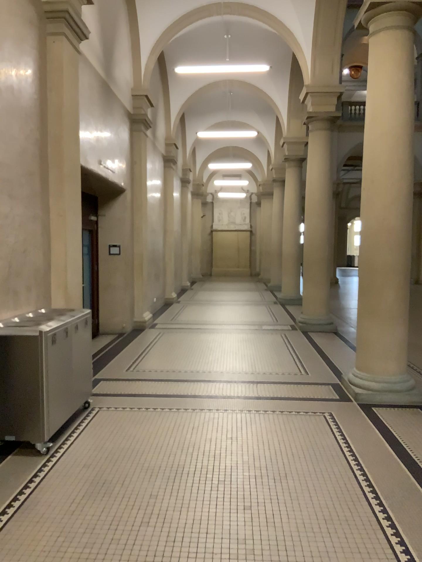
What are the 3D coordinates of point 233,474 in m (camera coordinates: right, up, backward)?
(0.16, -1.43, -3.38)

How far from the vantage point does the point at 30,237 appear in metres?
4.59

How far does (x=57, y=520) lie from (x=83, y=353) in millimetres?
2089

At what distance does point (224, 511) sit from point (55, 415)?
5.52ft

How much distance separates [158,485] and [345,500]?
4.07 feet

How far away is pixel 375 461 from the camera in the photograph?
3594 mm

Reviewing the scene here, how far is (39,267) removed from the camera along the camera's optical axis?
478 cm

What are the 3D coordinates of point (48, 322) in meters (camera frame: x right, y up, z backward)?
(-1.36, -0.40, -3.95)

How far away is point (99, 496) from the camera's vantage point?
3092mm

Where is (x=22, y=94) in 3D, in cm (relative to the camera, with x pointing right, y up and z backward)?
(-175, 168, -438)

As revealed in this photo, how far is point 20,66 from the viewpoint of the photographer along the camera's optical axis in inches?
170

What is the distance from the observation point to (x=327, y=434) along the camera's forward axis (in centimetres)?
405

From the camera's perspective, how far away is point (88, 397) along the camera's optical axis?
491 centimetres

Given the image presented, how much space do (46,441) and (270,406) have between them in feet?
7.07

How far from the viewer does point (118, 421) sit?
4.34 m

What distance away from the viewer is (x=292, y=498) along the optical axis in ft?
10.1

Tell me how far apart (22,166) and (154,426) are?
2693 mm
